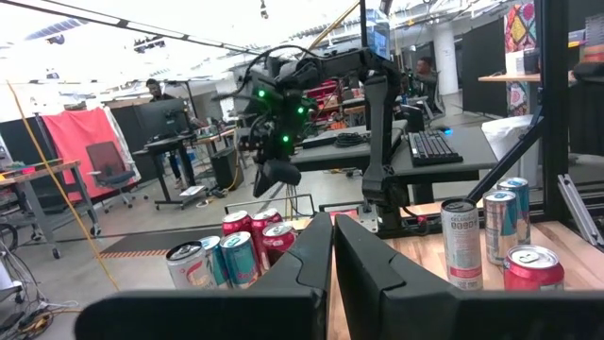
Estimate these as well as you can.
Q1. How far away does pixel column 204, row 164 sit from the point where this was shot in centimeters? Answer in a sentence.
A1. Along the camera's viewing axis, pixel column 204, row 164 is 515 cm out.

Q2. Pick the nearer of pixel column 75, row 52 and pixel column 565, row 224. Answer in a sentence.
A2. Of pixel column 75, row 52 and pixel column 565, row 224, the camera is closer to pixel column 565, row 224.

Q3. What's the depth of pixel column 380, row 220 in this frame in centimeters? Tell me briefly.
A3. The camera depth at pixel column 380, row 220 is 79 cm.

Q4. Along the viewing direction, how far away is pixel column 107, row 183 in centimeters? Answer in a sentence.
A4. Pixel column 107, row 183 appears at a camera distance of 451 cm.

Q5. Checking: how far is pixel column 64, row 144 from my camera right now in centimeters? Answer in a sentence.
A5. Relative to the camera, pixel column 64, row 144 sits at a depth of 453 cm.

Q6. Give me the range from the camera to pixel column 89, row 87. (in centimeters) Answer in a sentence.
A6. The image puts pixel column 89, row 87 at a depth of 501 cm.

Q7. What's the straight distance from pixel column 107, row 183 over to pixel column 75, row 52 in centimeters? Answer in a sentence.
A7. The segment joining pixel column 107, row 183 and pixel column 75, row 52 has a length of 223 cm.

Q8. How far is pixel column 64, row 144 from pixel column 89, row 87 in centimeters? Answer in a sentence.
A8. Going straight from pixel column 64, row 144 to pixel column 89, row 87 covers 111 cm.

